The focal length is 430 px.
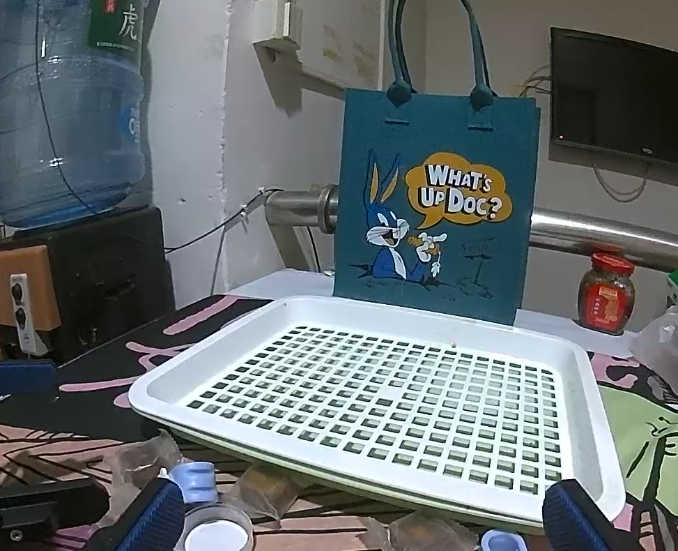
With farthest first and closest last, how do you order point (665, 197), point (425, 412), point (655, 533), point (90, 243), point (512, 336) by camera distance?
point (665, 197) > point (90, 243) > point (512, 336) > point (425, 412) > point (655, 533)

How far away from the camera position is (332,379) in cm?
34.1

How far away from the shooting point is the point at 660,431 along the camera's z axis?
0.265 meters

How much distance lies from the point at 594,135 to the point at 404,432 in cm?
153.1

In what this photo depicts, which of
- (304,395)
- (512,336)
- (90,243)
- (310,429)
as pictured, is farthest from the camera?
(90,243)

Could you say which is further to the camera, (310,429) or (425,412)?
(425,412)

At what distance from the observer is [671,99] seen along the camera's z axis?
44.72 inches

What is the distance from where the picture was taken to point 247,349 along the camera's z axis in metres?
0.387

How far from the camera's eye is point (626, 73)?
3.934ft

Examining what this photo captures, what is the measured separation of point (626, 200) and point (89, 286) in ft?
5.550

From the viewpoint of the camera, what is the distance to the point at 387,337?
42.7 centimetres

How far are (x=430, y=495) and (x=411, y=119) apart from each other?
0.486 metres

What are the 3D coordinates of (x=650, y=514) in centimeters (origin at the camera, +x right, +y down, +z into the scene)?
(19.4, 13.7, 18.1)

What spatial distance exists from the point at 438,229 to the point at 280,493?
424 mm

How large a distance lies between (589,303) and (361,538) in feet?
1.538

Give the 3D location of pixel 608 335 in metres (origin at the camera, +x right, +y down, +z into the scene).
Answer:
(0.367, 0.067, 0.499)

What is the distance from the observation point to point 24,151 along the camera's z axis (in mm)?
426

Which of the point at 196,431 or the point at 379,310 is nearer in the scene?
the point at 196,431

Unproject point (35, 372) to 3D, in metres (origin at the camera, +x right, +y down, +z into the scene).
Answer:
(-0.165, 0.043, 0.185)

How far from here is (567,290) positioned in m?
1.509

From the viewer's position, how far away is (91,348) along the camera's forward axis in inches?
19.69

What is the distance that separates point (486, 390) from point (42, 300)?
1.654 ft

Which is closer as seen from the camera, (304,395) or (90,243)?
(304,395)
